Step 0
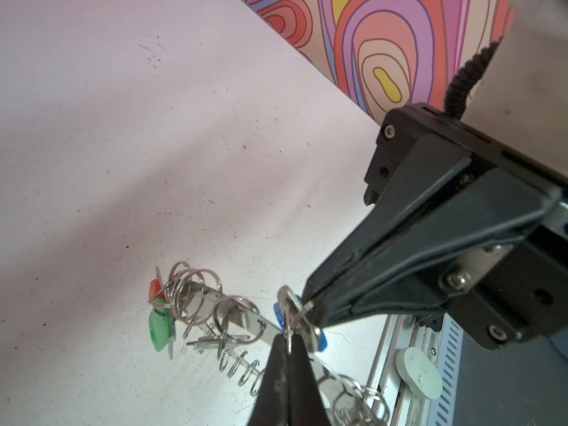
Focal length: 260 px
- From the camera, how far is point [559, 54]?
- About 76 mm.
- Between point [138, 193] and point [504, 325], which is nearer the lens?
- Point [504, 325].
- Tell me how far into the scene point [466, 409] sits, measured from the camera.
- About 361 mm.
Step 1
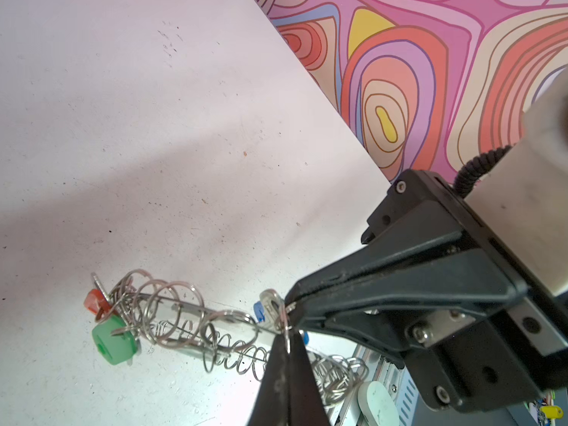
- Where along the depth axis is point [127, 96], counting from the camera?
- About 337 mm.
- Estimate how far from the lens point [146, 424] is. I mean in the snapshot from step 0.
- About 234 mm.
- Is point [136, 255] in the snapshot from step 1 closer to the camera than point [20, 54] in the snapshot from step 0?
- Yes.
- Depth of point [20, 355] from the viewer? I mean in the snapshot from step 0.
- About 222 mm.
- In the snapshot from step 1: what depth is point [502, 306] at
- About 97 mm.
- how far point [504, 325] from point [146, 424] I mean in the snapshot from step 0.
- About 281 mm.
